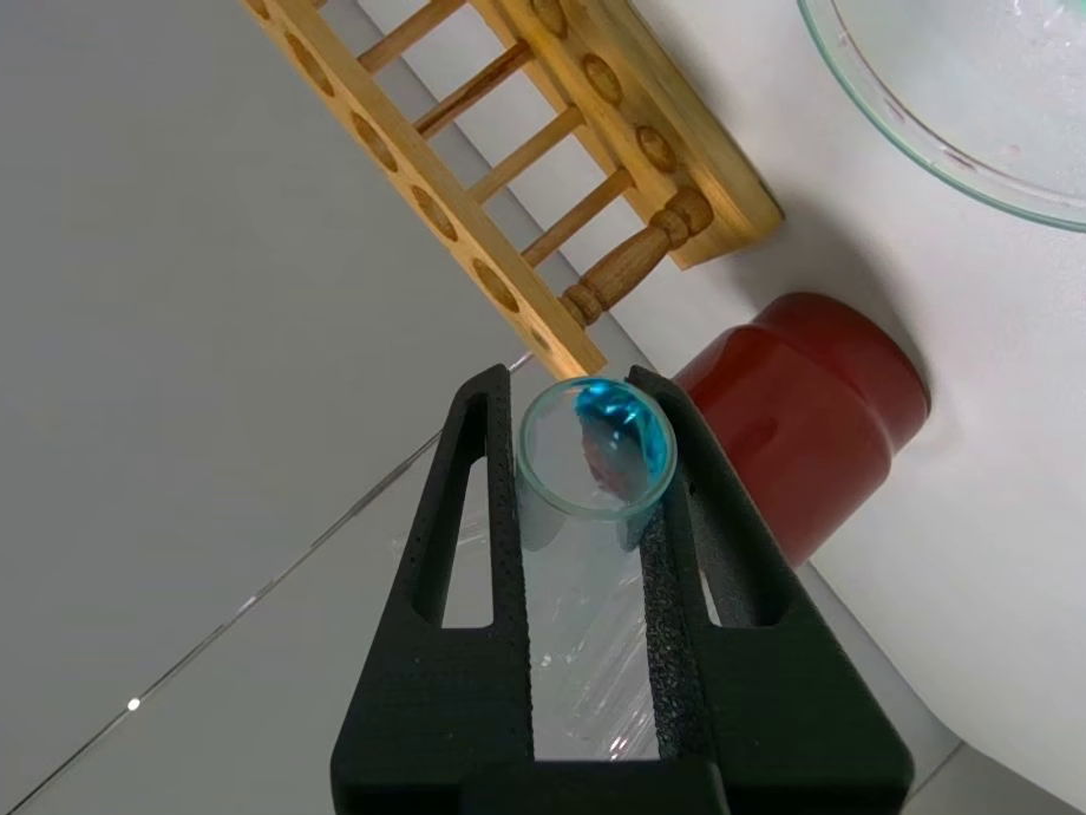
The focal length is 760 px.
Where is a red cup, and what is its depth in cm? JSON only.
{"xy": [805, 388], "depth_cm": 24.9}
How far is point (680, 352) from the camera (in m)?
0.42
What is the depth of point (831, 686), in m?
0.07
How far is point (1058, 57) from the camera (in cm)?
14.1
